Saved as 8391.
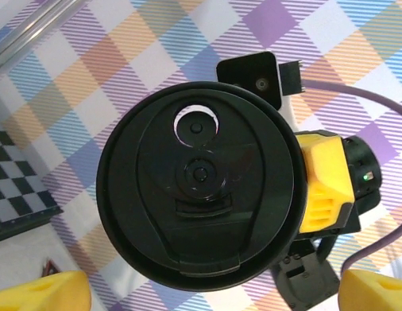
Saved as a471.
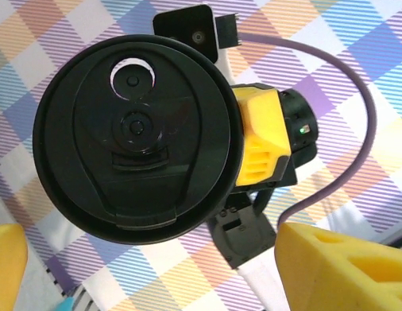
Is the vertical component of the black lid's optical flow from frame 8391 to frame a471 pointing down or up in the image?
Up.
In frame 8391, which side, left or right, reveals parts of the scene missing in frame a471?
Left.
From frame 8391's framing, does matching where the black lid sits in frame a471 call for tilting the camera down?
Yes.
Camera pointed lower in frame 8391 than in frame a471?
No.
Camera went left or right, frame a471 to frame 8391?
Left.
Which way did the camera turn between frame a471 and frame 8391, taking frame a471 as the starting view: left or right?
Left.
